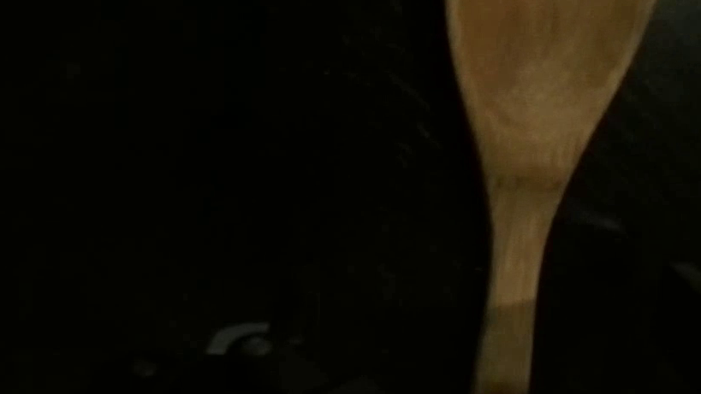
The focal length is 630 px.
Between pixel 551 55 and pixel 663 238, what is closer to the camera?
pixel 551 55

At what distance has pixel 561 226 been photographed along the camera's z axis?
0.529ft

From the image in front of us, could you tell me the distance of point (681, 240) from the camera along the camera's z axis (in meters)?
0.17

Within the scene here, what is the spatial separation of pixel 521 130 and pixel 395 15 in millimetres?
40

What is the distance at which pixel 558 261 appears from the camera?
165mm

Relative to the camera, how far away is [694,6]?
0.15 metres

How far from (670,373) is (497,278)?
66 mm

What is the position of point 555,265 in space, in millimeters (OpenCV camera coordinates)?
(54, 18, 165)

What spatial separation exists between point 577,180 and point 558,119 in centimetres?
1.9

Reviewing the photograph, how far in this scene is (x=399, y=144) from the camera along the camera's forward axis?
151 mm

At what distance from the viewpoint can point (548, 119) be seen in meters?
0.15

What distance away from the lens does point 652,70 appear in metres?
0.15

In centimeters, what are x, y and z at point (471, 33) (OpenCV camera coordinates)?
(2.7, -3.7, 14.1)

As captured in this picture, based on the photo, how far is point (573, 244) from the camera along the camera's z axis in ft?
0.54

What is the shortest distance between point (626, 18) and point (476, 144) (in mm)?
43

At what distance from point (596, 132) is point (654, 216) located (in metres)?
0.03

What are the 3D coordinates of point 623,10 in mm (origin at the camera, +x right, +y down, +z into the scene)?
(61, -42, 141)

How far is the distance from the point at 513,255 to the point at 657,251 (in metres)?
0.04

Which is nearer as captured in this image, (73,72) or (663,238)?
(73,72)

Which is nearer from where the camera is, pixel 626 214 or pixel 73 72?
pixel 73 72

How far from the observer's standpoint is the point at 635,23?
14.2 centimetres
